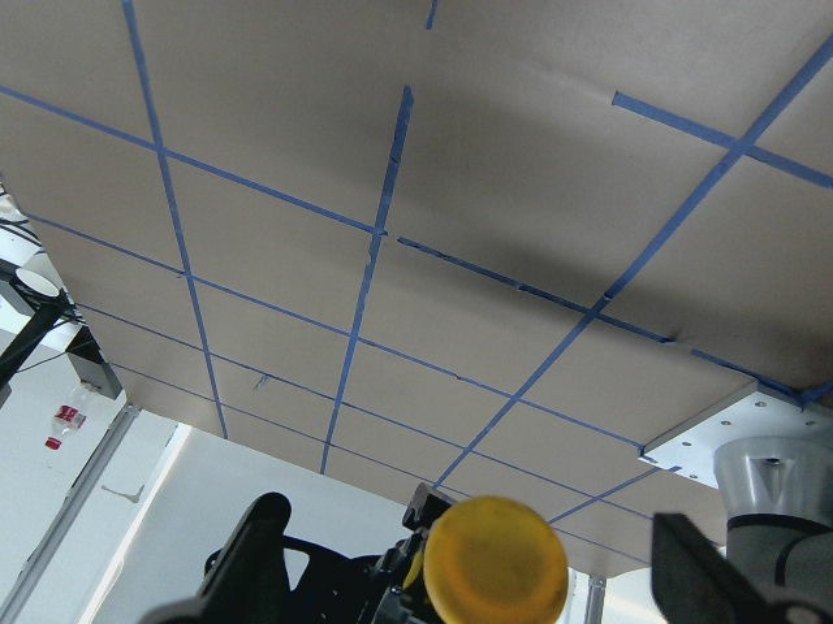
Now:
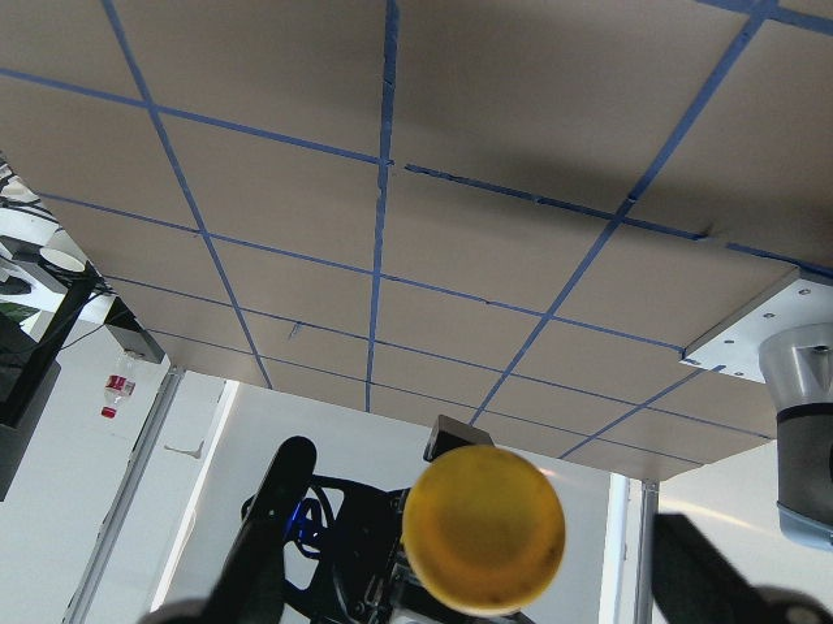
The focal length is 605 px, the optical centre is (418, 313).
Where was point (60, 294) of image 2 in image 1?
[26, 316]
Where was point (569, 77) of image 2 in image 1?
[562, 179]
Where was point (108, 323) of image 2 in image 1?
[70, 351]
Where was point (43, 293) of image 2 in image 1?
[8, 312]
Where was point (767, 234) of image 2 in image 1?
[730, 346]
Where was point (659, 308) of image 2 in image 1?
[623, 404]
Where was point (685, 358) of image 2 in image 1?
[643, 455]
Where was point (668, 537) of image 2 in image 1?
on the gripper
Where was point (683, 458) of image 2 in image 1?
[632, 556]
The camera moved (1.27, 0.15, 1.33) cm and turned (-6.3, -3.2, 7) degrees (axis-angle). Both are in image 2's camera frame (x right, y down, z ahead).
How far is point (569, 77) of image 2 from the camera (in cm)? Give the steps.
Same point in image 1: (562, 179)
Lens distortion: small
Corrected for the turn = (562, 179) rotated by (6.3, 3.2, -7) degrees = (581, 85)
Disparity in x = 581 - 569 = 12 px
Pixels from centre = 581 - 418 = 163 px
Depth = (focal length * move right - pixels from centre * move ahead) / disparity = (605 * 1.27 - 163 * 1.33) / 12 = (768.35 - 216.79) / 12 = 551.56 / 12 = 46.0 cm
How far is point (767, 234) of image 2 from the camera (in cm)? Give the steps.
Same point in image 1: (730, 346)
Lens distortion: small
Corrected for the turn = (730, 346) rotated by (6.3, 3.2, -7) degrees = (773, 238)
Disparity in x = 773 - 767 = 6 px, too small to triangulate
Depth ≈ 57.9 cm
